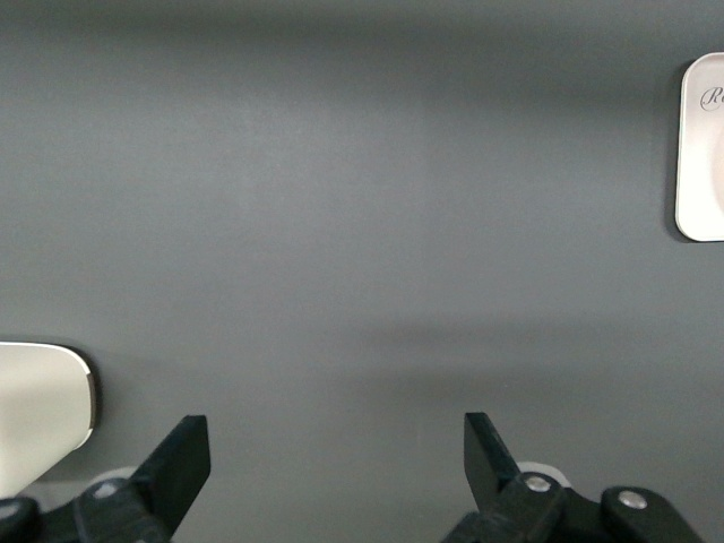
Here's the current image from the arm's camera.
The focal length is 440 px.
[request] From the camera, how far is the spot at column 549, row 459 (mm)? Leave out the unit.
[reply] 571
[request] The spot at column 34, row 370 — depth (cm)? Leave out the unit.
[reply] 46.2
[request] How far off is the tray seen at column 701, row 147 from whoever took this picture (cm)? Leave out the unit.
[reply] 52.9
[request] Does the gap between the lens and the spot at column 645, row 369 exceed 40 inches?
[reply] No.
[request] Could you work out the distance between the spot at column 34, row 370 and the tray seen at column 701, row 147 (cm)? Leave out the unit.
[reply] 80.7
